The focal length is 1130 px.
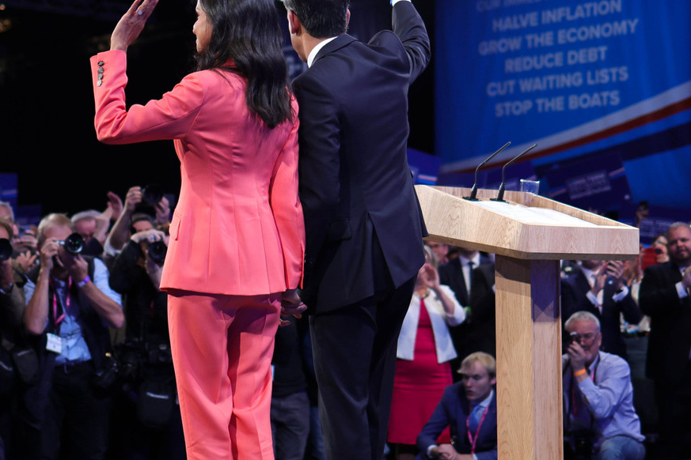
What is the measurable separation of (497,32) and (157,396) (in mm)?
6477

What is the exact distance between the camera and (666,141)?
9.33 meters

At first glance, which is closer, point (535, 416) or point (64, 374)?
point (535, 416)

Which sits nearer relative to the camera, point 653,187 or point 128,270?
point 128,270

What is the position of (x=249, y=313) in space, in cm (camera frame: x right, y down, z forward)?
(-20, 17, 236)

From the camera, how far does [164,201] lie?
16.3 ft

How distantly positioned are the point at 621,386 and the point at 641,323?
155cm

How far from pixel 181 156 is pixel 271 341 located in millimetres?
433

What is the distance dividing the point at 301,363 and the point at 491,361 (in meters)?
0.84

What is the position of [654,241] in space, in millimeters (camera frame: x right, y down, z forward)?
(1997, 73, 7519)

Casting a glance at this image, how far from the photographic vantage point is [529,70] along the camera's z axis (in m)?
9.90

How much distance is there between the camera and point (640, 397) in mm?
6048

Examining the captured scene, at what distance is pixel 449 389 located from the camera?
5080 millimetres

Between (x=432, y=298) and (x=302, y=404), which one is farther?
(x=432, y=298)

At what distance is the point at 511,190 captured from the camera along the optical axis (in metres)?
3.03

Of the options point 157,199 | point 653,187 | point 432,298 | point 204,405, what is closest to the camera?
point 204,405

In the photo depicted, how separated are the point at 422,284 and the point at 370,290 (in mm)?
3366

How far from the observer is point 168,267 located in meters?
2.29

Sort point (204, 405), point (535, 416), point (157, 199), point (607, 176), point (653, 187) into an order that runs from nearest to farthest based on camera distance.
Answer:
point (204, 405) → point (535, 416) → point (157, 199) → point (607, 176) → point (653, 187)

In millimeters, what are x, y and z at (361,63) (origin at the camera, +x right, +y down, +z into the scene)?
(34, -367, 2500)

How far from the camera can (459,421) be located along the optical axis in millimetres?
5049

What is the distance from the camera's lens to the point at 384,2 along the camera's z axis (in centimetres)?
1108

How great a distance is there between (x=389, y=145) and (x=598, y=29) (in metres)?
7.48
